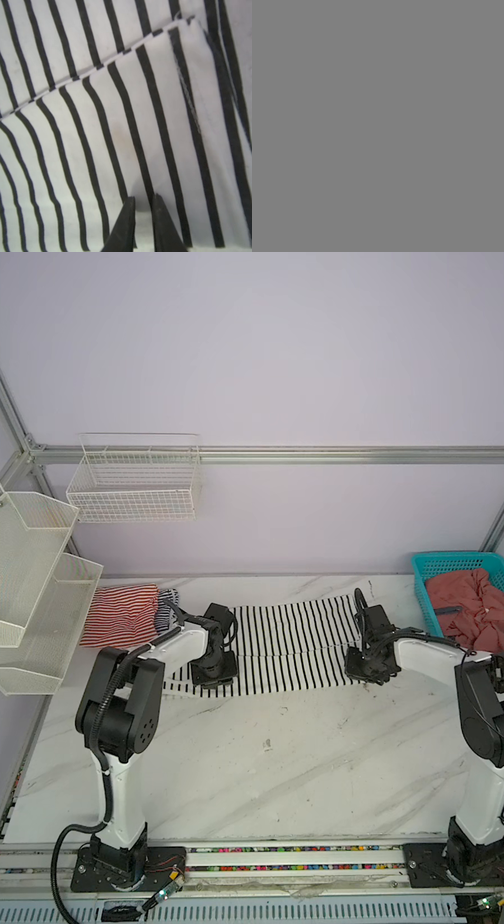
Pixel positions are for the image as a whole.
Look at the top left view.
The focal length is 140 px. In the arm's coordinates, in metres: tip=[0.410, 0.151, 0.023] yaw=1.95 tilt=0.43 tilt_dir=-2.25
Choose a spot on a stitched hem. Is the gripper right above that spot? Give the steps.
Stitched hem: pixel (186, 89)
Spot straight below the gripper: (142, 199)
Gap right in the picture ≈ 0.026 m
Gap up in the picture ≈ 0.069 m
Picture right, in the arm's axes = (cos(yaw), sin(yaw)) = (cos(1.95), sin(1.95)) = (-0.370, 0.929)
Picture up, in the arm's axes = (-sin(yaw), cos(yaw)) = (-0.929, -0.370)
Move = gap right · picture right + gap up · picture up = 0.026 · (-0.370, 0.929) + 0.069 · (-0.929, -0.370) = (-0.074, -0.001) m
New position = tip + move = (0.410, 0.151) + (-0.074, -0.001) = (0.336, 0.150) m
Distance to move = √((-0.074)² + (-0.001)²) = 0.074 m
Lined up (within 0.02 m)? 0.074 ≥ 0.02, so no
